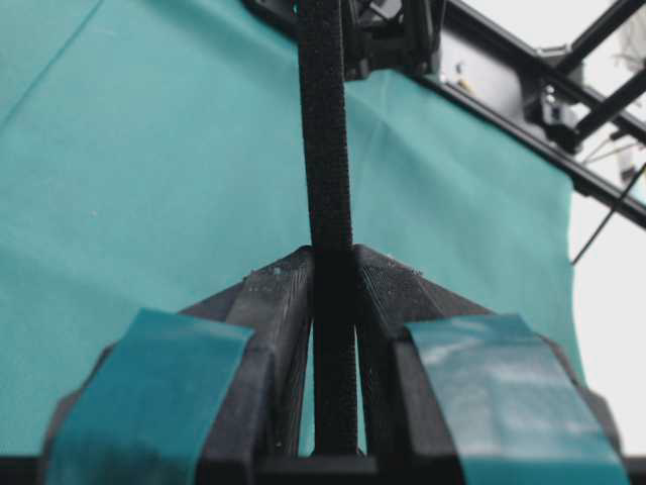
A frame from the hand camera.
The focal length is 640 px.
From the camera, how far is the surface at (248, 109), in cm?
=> 48.1 centimeters
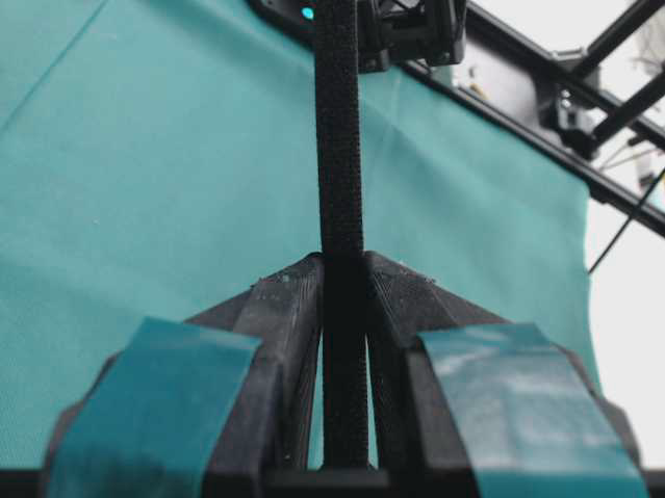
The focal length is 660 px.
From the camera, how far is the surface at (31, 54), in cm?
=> 40.9 centimeters
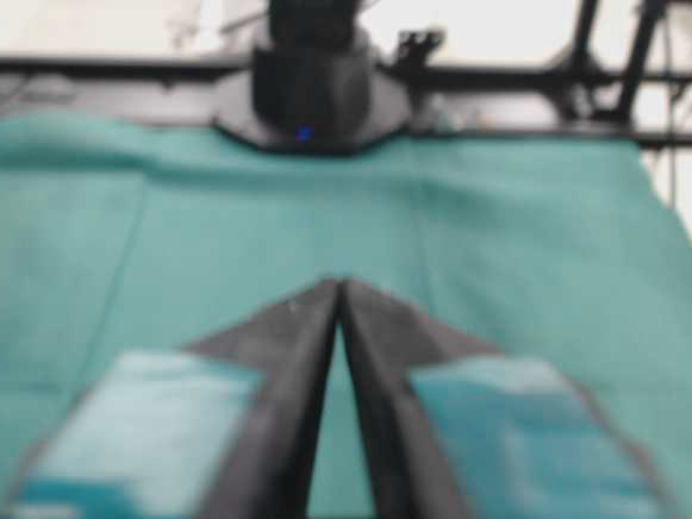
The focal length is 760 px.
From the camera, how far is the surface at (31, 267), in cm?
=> 55.1 centimeters
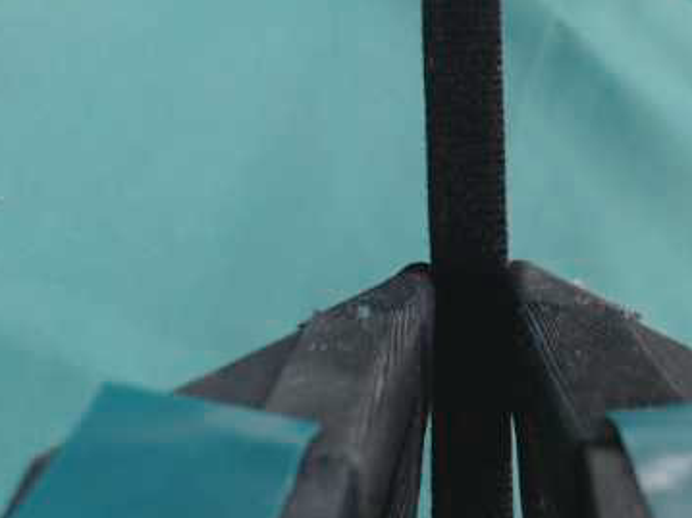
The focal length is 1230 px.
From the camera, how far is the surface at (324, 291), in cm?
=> 40.8 centimeters
